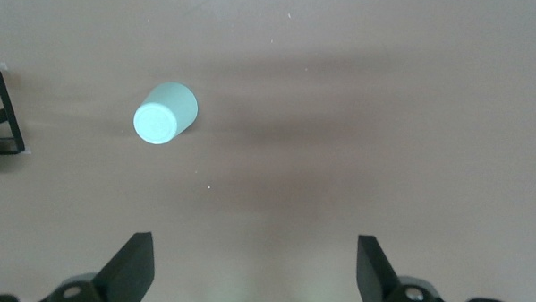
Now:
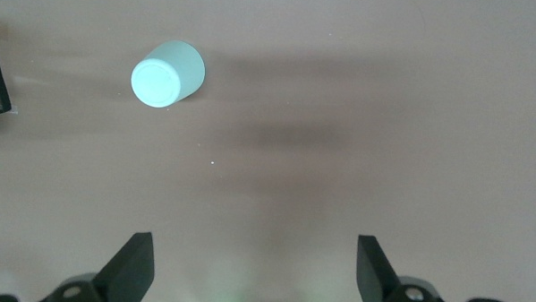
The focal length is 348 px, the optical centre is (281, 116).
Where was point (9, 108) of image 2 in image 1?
[23, 149]
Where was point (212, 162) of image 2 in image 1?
[209, 187]
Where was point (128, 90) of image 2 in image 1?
[130, 128]
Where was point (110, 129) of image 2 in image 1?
[115, 162]
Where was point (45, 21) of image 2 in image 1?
[53, 71]
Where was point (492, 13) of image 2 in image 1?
[446, 44]
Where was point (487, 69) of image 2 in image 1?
[447, 91]
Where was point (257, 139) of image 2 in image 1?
[248, 164]
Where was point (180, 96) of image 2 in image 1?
[177, 132]
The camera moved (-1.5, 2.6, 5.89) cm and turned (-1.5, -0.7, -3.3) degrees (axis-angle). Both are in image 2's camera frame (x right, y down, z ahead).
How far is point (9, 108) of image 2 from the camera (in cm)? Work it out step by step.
In image 1: (23, 149)
Lens distortion: small
Corrected for the turn = (23, 149) rotated by (1.5, 0.7, 3.3) degrees = (29, 125)
Shift in x = 29 - 9 = 20 px
Pixels from centre = 29 - 281 = -252 px
Depth = (focal length * move right - pixels from centre * move ahead) / shift = (348 * (-1.5) - (-252) * 5.89) / 20 = (-522 - (-1484.28)) / 20 = 962.28 / 20 = 48.1 cm
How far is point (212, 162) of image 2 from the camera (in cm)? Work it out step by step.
In image 1: (209, 187)
Lens distortion: small
Corrected for the turn = (209, 187) rotated by (1.5, 0.7, 3.3) degrees = (210, 173)
Shift in y = 173 - 162 = 11 px
Pixels from centre = 173 - 116 = 57 px
Depth = (focal length * move down - pixels from centre * move ahead) / shift = (348 * 2.6 - 57 * 5.89) / 11 = (904.8 - 335.73) / 11 = 569.07 / 11 = 51.7 cm
